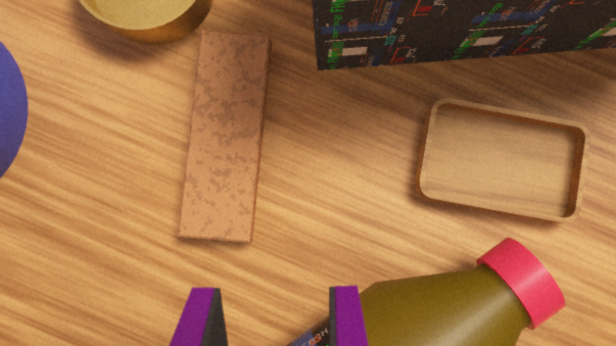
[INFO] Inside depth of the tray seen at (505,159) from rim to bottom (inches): 0.3 inches
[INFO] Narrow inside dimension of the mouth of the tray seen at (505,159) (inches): 1.5 inches
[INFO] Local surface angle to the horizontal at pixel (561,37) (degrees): 90 degrees
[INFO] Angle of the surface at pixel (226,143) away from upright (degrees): 90 degrees
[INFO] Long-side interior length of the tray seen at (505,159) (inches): 2.4 inches
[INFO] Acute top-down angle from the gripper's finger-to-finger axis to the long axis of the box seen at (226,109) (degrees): 84 degrees
